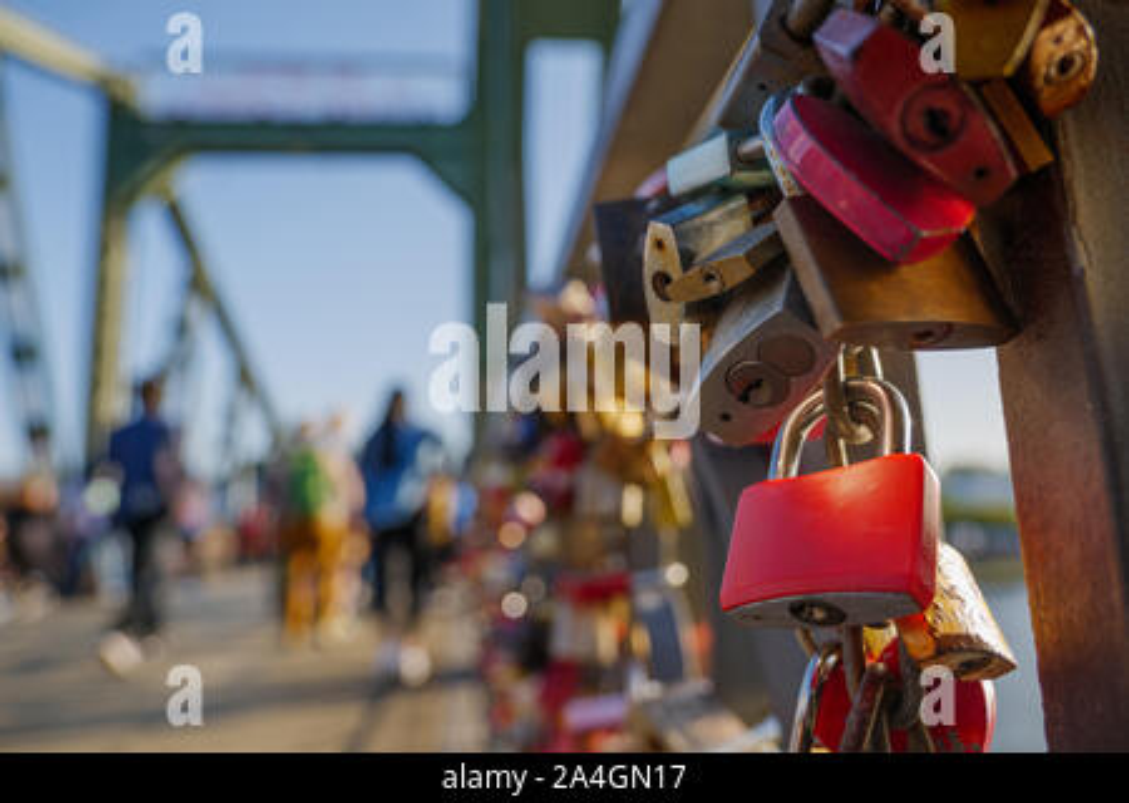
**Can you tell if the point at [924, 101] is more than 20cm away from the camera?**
Yes

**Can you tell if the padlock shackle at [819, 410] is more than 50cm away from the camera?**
No

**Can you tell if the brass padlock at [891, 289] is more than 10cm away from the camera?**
Yes

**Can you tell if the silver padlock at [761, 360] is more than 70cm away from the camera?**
No

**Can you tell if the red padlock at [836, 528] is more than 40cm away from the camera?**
No

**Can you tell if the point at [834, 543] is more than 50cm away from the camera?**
No

